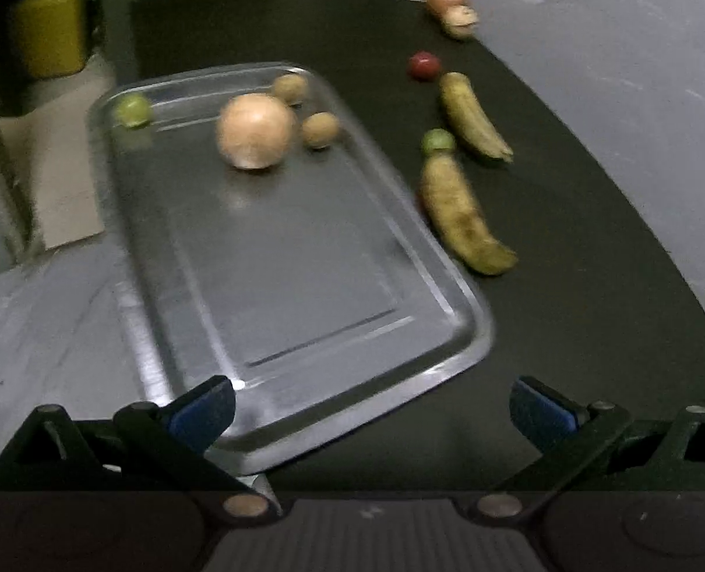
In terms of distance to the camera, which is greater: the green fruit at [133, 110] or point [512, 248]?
Point [512, 248].
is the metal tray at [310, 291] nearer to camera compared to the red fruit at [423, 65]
Yes.
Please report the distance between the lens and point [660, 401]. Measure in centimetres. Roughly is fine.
About 29 centimetres.
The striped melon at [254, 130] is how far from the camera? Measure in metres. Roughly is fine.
About 0.26 metres.
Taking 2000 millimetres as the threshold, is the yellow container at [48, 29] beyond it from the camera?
No.
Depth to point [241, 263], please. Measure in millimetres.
About 258 millimetres.
